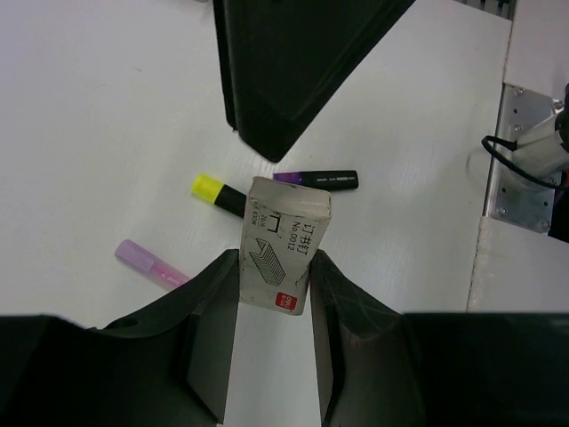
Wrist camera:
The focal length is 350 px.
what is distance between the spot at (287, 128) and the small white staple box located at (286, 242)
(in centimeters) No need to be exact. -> The segment joining the spot at (287, 128) and the small white staple box located at (286, 242) has a length of 5 centimeters.
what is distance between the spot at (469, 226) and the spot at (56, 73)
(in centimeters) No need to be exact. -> The segment joining the spot at (469, 226) and the spot at (56, 73) has a length of 56 centimeters.
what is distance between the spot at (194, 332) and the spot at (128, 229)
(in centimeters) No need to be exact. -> The segment joining the spot at (194, 332) and the spot at (128, 229) has a length of 36 centimeters.
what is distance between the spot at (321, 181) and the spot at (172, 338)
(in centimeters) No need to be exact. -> The segment joining the spot at (321, 181) and the spot at (172, 338) has a length of 37 centimeters.
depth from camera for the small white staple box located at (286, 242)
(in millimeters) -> The camera is separated from the small white staple box located at (286, 242) by 126 millimeters.
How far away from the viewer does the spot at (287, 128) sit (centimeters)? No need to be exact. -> The distance from the camera to the spot at (287, 128) is 8 centimeters.
